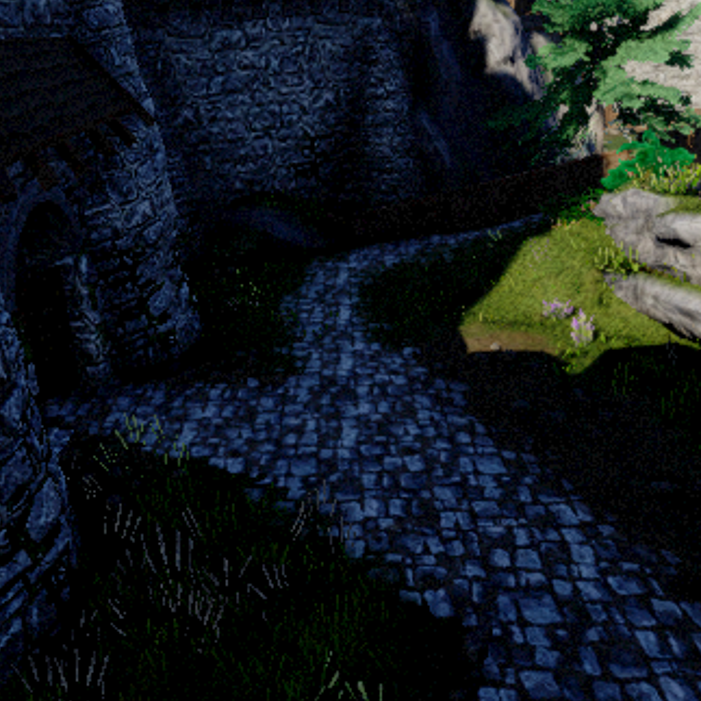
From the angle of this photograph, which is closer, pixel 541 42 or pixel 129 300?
pixel 129 300

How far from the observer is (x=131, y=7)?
1857 centimetres

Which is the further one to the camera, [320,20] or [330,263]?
[320,20]

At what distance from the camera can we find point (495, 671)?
25.3ft

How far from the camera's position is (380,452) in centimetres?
1134

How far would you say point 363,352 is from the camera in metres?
14.8

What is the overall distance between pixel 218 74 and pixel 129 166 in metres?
9.30

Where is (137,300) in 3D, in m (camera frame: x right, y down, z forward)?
(-4.42, -1.04, 13.70)

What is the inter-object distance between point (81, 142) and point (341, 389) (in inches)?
265

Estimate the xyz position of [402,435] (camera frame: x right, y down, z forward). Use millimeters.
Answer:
(738, 1361, 11773)

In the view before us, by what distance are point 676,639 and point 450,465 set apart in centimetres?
361

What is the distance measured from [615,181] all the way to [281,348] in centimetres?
886

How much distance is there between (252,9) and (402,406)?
564 inches

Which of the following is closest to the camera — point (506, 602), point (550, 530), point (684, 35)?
point (506, 602)

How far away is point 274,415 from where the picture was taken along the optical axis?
12.4 meters

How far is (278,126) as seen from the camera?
22.4 m

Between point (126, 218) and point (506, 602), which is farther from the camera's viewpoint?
point (126, 218)

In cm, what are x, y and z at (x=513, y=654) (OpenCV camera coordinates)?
(163, 321, 794)

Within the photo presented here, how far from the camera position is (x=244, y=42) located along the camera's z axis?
68.2 ft

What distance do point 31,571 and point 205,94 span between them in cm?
1693

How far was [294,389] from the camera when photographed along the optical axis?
1321 centimetres

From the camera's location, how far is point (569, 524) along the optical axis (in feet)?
32.3

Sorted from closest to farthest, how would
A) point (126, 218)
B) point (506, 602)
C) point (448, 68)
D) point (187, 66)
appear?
point (506, 602), point (126, 218), point (187, 66), point (448, 68)
